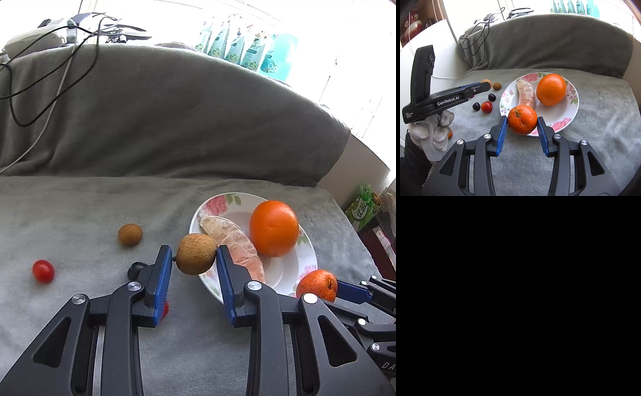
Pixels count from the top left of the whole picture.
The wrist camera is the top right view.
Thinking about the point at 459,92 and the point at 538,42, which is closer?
the point at 459,92

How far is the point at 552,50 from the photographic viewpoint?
0.280 meters

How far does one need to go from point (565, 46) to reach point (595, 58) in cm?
11.8

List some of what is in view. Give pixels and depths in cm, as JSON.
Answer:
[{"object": "tangerine", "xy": [522, 119], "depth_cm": 10.2}, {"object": "peeled segment", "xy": [526, 94], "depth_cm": 21.8}]

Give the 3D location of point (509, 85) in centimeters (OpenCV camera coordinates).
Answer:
(-3.1, -2.6, 24.8)

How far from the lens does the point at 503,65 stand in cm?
40.7

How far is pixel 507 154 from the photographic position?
154 mm

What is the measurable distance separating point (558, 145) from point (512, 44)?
34.8 centimetres

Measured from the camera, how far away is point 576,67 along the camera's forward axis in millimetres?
281

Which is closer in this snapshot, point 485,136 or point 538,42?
point 485,136

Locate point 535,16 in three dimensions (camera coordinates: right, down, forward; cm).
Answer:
(4.5, -24.9, 21.0)

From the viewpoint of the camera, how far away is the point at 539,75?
25.8 cm

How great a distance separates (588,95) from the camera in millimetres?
199

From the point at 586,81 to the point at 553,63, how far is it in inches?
5.32

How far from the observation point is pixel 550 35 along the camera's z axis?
24.3cm

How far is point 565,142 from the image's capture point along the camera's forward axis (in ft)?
0.210

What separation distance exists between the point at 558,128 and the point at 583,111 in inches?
3.36

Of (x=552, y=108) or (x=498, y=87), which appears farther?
(x=498, y=87)
